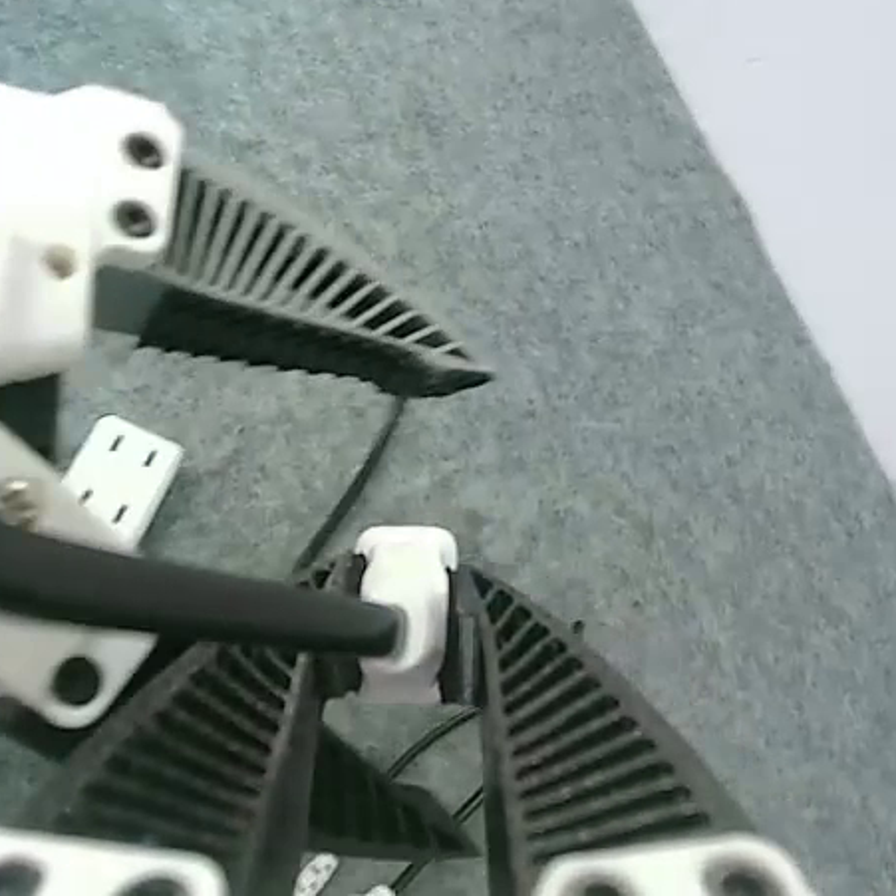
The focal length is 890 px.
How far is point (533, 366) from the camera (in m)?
0.41
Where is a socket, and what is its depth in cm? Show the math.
Location: (120, 475)
Edge pixels: (76, 452), (161, 499)
Size in the image = √((161 - 76)² + (499 - 452)²) = 97 px
Real size ≈ 3.1 cm
Distance from the camera = focal length × real size / size in the image = 890 × 3.1 / 97 = 28.4 cm
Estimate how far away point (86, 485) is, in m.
0.29
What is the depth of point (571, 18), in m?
0.53
